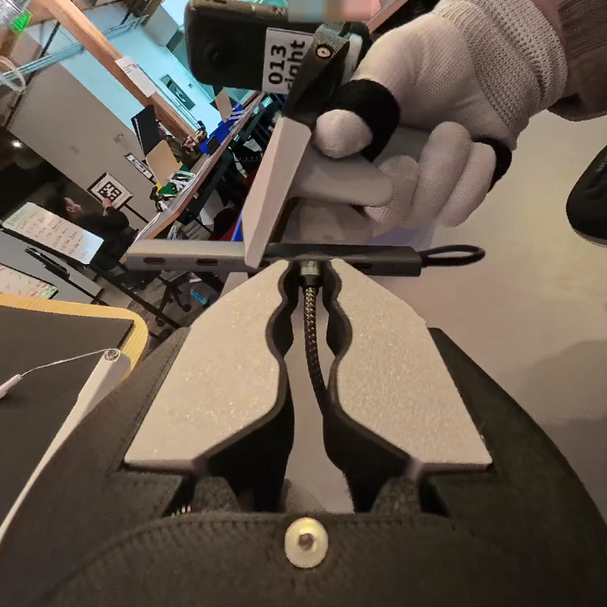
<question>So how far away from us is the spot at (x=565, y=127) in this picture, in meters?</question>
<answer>Somewhere near 0.369 meters.</answer>
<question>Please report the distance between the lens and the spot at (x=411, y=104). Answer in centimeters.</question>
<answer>Somewhere near 17.8 centimeters.</answer>
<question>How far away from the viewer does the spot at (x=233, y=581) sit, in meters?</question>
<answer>The spot at (x=233, y=581) sits about 0.046 meters away.</answer>
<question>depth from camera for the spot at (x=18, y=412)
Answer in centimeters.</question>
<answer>29.5 centimeters from the camera.</answer>
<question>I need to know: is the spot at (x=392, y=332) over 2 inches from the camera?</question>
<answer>yep</answer>
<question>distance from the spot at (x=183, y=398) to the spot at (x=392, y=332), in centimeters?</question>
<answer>Close to 5.2 centimeters.</answer>
